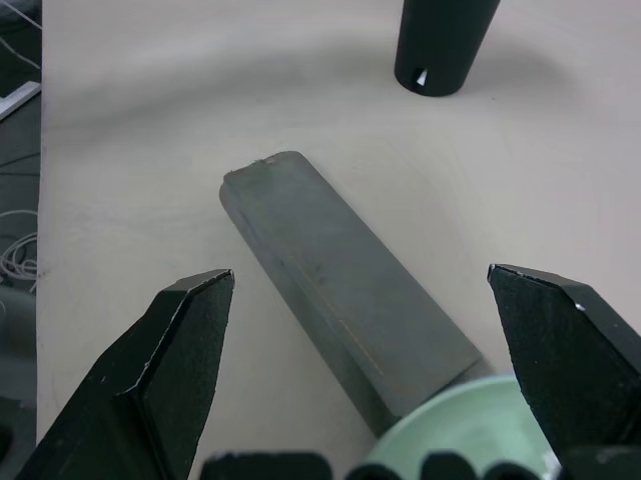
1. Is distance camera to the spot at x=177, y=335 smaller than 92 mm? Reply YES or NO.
YES
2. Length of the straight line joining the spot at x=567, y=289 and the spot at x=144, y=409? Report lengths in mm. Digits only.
69
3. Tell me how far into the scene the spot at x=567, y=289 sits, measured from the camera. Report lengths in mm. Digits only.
67
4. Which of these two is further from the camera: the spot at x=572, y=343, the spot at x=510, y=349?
spot at x=510, y=349
